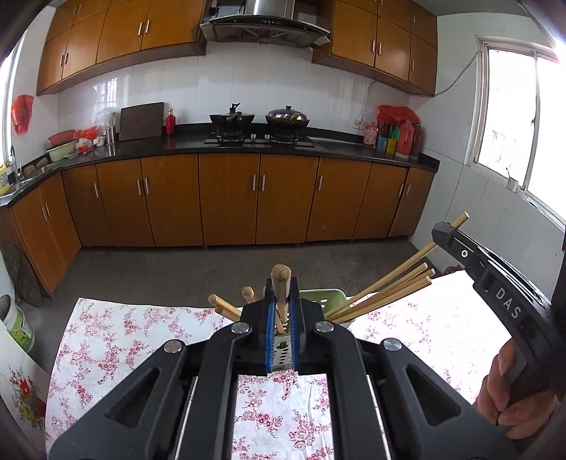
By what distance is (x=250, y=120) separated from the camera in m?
1.356

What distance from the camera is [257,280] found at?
4.507 ft

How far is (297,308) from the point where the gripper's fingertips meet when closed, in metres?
0.040

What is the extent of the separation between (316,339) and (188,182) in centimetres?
135.3

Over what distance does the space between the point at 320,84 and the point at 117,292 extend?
7.280ft

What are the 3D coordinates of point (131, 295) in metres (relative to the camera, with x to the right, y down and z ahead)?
(-0.940, 0.410, 1.072)

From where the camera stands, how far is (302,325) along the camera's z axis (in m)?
0.079

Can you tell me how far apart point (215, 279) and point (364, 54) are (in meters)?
1.945

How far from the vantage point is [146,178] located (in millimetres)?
1151

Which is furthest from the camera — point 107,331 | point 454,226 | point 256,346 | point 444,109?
point 444,109

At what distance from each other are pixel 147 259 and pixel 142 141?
901mm

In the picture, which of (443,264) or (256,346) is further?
(443,264)

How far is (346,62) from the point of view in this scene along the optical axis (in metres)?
1.256

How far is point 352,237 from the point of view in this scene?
69.73 inches

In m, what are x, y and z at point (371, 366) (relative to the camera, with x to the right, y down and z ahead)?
(0.032, 0.049, 0.063)

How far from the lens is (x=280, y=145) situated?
1325 mm

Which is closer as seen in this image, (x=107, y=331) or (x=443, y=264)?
(x=107, y=331)

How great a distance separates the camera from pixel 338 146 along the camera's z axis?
160.6 centimetres

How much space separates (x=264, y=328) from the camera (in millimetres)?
79

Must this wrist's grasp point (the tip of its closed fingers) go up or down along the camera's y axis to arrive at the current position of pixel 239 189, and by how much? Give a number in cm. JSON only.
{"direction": "up", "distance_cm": 29.0}

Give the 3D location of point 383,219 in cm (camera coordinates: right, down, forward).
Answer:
(86.4, -8.6, 173.4)

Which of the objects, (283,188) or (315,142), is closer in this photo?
(283,188)

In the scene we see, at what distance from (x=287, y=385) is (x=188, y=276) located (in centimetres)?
118.9

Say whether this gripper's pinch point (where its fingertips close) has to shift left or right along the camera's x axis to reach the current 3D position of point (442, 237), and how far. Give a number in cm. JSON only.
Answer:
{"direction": "right", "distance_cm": 12.7}

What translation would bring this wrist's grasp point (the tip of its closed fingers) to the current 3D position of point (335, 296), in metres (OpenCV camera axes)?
(0.079, 0.063, 0.175)

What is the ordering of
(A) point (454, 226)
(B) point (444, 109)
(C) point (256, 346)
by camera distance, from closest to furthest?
(C) point (256, 346)
(A) point (454, 226)
(B) point (444, 109)

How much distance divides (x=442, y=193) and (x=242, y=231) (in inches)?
67.93
